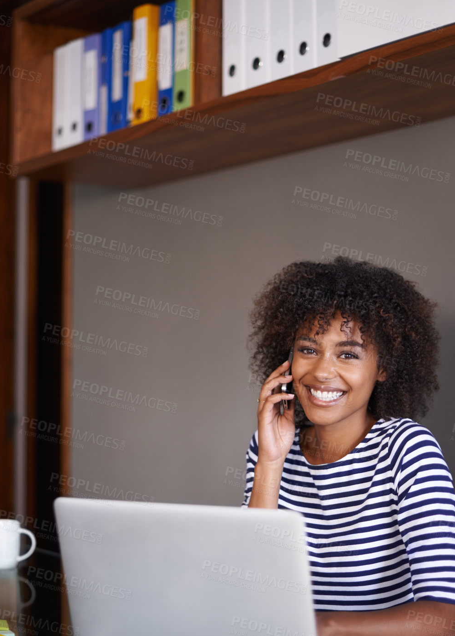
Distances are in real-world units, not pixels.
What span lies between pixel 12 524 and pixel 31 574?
122 mm

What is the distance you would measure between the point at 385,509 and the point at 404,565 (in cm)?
11

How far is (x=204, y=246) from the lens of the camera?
101 inches

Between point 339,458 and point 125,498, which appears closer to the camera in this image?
point 339,458

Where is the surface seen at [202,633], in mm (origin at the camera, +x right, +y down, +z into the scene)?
(-30, 386, 935)

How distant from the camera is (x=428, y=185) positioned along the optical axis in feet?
6.47

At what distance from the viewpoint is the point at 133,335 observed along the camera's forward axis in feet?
9.26

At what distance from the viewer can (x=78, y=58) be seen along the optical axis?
2.55 metres

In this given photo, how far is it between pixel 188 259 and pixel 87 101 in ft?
2.00

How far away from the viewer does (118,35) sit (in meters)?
2.42

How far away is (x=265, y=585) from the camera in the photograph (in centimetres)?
89

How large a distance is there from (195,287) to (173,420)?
1.53 ft

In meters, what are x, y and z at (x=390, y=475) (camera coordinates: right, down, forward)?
(0.32, 0.31, 1.51)

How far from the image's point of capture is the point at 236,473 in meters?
2.43

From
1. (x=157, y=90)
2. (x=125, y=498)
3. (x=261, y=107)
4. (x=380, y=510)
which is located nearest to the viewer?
(x=380, y=510)

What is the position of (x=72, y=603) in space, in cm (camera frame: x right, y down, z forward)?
(-21, 38, 101)

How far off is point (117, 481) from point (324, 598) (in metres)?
1.45

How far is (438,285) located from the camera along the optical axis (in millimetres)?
1945

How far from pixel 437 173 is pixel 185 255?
983 millimetres

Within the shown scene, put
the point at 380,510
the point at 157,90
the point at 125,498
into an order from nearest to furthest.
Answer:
the point at 380,510
the point at 157,90
the point at 125,498

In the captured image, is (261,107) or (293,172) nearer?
(261,107)

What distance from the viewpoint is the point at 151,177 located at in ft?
8.70
